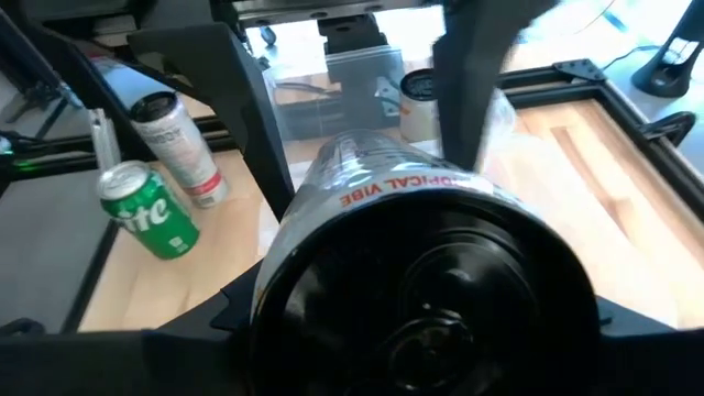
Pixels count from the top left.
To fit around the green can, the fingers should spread 6 cm.
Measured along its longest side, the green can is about 13 cm.
